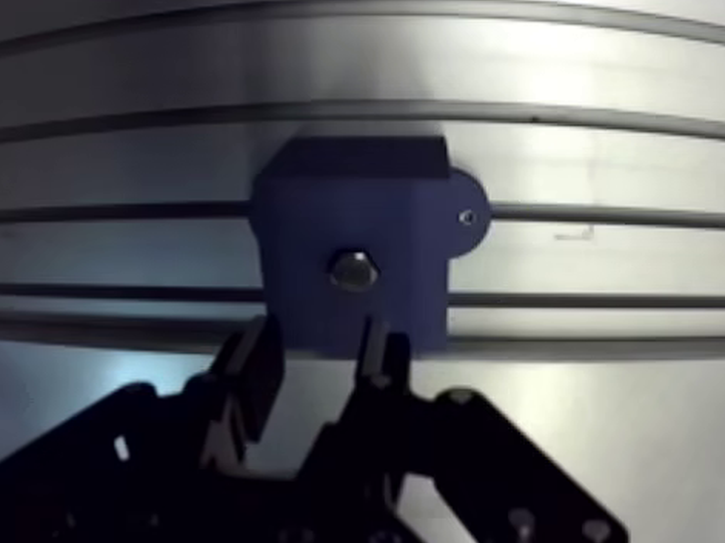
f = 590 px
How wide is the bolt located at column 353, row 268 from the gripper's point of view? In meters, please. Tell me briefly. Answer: Roughly 0.019 metres.
